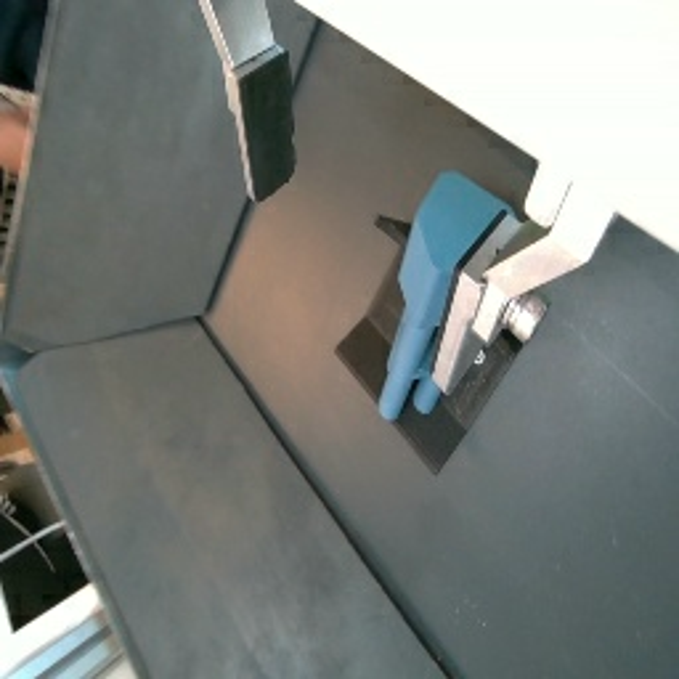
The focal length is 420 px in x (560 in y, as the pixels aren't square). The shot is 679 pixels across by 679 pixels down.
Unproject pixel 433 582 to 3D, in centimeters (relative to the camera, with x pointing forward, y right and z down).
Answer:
(38.4, 9.5, 17.0)

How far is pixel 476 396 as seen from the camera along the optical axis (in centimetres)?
34.2

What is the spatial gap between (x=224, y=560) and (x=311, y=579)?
8.9 centimetres

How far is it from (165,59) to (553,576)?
486mm

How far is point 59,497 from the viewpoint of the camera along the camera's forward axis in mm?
446

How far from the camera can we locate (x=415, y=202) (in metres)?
0.364

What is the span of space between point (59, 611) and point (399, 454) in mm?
378

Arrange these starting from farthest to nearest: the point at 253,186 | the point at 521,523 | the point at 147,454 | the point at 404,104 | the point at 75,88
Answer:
1. the point at 147,454
2. the point at 75,88
3. the point at 404,104
4. the point at 521,523
5. the point at 253,186

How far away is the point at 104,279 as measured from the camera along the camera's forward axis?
18.78 inches

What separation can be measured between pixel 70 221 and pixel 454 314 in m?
0.471

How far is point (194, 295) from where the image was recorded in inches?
19.48

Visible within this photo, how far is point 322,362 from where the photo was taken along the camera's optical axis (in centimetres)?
42.8

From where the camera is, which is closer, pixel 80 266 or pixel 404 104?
pixel 404 104

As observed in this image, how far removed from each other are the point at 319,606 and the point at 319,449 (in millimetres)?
114

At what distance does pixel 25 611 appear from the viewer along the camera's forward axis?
1.127 metres

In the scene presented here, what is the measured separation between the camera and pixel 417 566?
0.391 m

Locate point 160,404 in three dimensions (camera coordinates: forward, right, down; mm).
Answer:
(475, -197, 56)

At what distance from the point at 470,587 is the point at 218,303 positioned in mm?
353

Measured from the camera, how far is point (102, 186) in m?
0.436

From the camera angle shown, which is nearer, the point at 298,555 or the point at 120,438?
the point at 298,555

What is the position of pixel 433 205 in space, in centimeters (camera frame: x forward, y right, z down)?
(23.9, 5.9, -5.8)

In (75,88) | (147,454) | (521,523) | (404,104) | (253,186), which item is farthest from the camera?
(147,454)

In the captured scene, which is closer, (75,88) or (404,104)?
(404,104)
